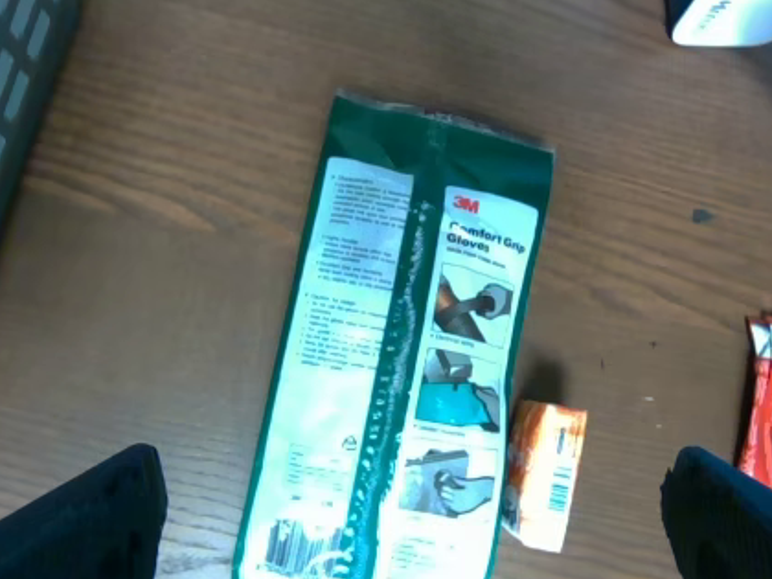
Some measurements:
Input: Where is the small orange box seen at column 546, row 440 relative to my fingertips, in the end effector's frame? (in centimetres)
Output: 7.4 centimetres to the right, then 15.2 centimetres down, then 17.7 centimetres forward
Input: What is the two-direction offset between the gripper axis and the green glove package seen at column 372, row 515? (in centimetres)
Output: 2.0 centimetres to the left, then 18.0 centimetres down
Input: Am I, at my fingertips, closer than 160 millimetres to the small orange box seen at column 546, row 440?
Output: no
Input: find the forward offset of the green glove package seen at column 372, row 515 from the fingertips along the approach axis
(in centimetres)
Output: about 15.1 centimetres
